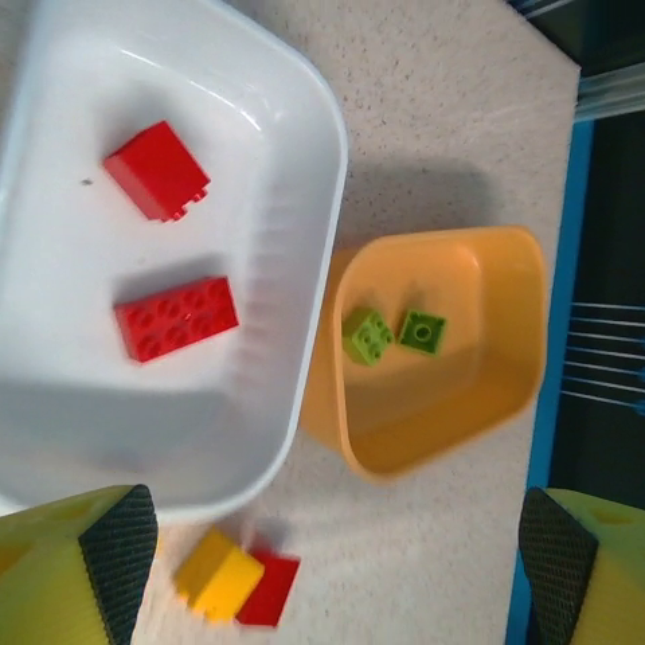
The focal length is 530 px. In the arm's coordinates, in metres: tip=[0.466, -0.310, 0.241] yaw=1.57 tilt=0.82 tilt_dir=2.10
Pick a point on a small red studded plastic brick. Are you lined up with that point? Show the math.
Small red studded plastic brick: at (152, 167)
Going straight down, the gripper lands at: (34, 356)
Offset right in the image ~ 0.052 m
Offset up in the image ~ 0.095 m
Image right, in the arm's axes = (cos(yaw), sin(yaw)) = (cos(1.57), sin(1.57)) = (0.001, 1.000)
Image up, in the arm's axes = (-sin(yaw), cos(yaw)) = (-1.000, 0.001)
Move = offset right * image right + offset up * image up = 0.052 * (0.001, 1.000) + 0.095 * (-1.000, 0.001) = (-0.095, 0.052) m
New position = tip + move = (0.466, -0.310) + (-0.095, 0.052) = (0.371, -0.258) m
Length of the move = sqrt((-0.095)**2 + 0.052**2) = 0.108 m
Lined up (within 0.02 m)? 0.108 >= 0.02, so no
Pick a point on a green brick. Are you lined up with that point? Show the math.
Green brick: at (367, 335)
Going straight down, the gripper lands at: (34, 356)
Offset right in the image ~ 0.208 m
Offset up in the image ~ -0.003 m
Image right, in the arm's axes = (cos(yaw), sin(yaw)) = (cos(1.57), sin(1.57)) = (0.001, 1.000)
Image up, in the arm's axes = (-sin(yaw), cos(yaw)) = (-1.000, 0.001)
Move = offset right * image right + offset up * image up = 0.208 * (0.001, 1.000) + (-0.003) * (-1.000, 0.001) = (0.003, 0.208) m
New position = tip + move = (0.466, -0.310) + (0.003, 0.208) = (0.469, -0.102) m
Length of the move = sqrt(0.003**2 + 0.208**2) = 0.208 m
Lined up (within 0.02 m)? 0.208 >= 0.02, so no
